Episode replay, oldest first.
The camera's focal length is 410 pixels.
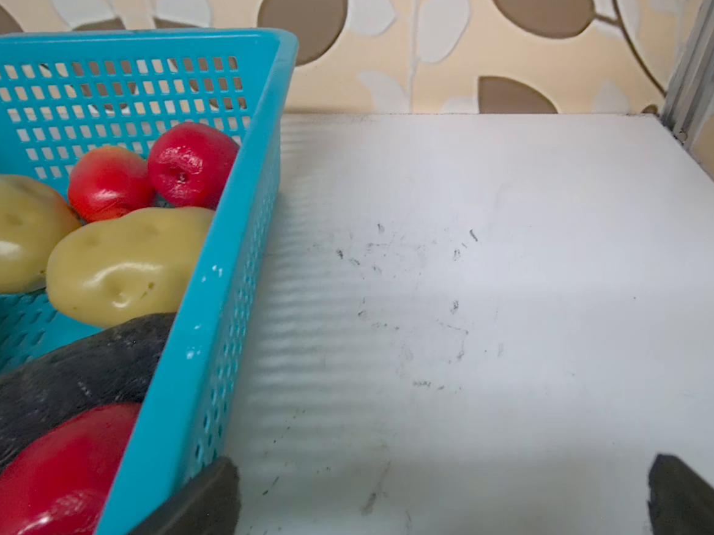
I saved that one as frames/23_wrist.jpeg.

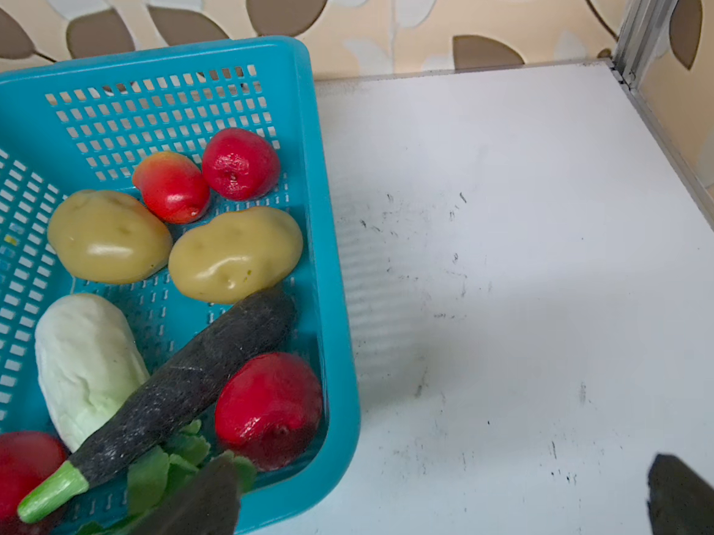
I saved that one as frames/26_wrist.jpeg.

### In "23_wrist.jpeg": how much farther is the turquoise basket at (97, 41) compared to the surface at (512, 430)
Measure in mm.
About 133 millimeters.

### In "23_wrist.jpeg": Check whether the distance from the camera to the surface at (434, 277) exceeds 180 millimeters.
Yes.

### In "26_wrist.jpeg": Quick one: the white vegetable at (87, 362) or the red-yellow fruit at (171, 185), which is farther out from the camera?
The red-yellow fruit.

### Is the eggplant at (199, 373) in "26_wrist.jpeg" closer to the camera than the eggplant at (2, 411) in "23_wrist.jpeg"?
No.

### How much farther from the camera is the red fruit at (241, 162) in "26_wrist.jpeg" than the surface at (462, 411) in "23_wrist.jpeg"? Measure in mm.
164 millimeters.

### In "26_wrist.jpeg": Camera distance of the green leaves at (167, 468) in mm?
About 249 millimeters.

